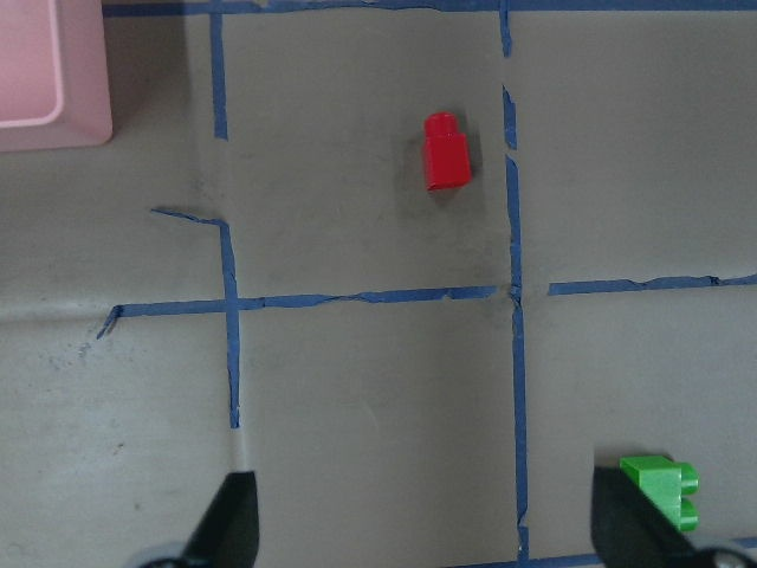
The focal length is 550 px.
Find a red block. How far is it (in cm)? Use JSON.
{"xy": [445, 148], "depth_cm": 42.7}
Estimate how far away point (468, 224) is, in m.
0.46
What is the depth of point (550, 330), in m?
0.47
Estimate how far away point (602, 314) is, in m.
0.48
